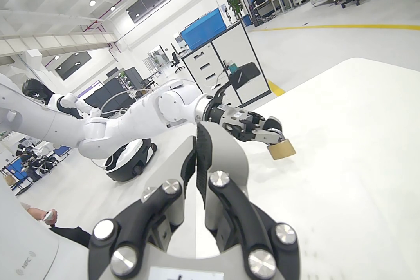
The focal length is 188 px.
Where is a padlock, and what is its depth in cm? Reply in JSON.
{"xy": [281, 149], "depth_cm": 41.7}
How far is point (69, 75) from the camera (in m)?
6.287
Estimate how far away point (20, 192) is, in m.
4.957
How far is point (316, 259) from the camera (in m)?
0.246
